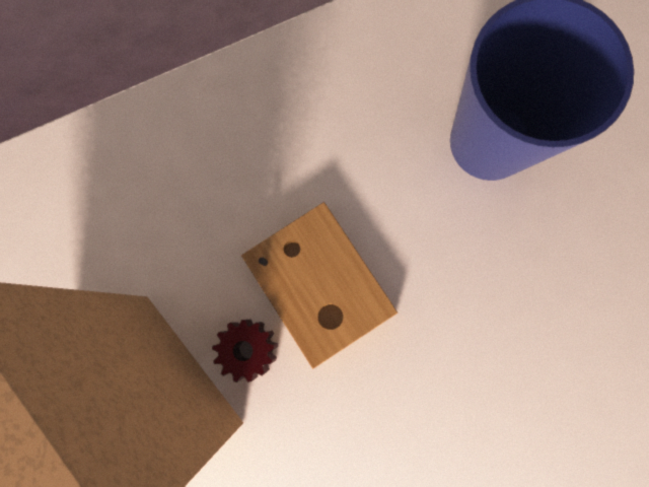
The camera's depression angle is 82°.
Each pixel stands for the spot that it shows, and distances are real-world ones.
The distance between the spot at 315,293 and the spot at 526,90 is 7.1 inches.
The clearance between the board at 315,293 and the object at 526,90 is 3.4 inches.
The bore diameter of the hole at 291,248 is 0.4 inches.
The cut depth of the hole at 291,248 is 0.4 inches.
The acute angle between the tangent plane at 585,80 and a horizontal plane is 84°.
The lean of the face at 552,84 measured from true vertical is 6°.
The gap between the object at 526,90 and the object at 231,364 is 6.3 inches.
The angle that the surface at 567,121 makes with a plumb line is 6°.
